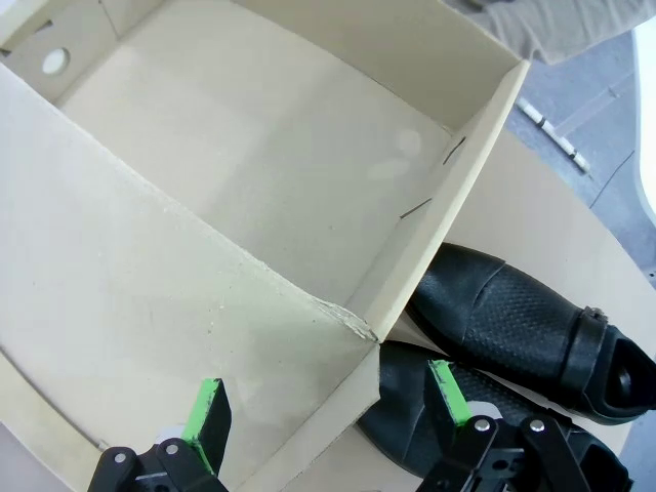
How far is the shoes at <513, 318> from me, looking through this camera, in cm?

approximately 23.5 cm

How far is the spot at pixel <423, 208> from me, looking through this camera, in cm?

approximately 22.9 cm

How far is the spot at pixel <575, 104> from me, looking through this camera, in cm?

approximately 158.8 cm

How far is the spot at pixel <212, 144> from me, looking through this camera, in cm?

approximately 28.1 cm

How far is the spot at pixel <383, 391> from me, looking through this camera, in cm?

approximately 23.0 cm

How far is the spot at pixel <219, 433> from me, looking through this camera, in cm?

approximately 11.3 cm

